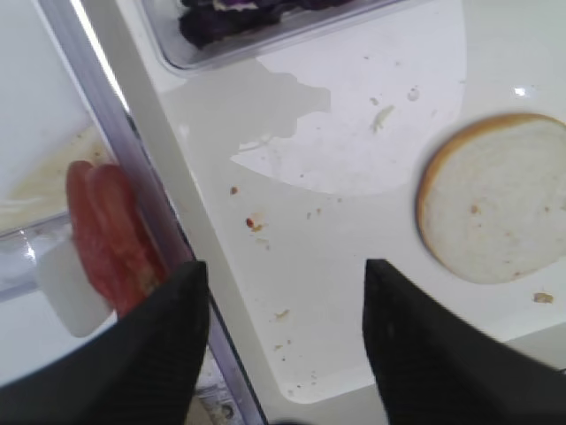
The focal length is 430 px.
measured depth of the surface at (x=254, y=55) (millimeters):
198
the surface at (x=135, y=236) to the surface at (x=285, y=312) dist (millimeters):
114
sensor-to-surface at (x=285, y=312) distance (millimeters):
251
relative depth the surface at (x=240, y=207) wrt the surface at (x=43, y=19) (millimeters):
40
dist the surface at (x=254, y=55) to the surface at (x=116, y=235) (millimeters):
99
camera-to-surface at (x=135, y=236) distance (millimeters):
167
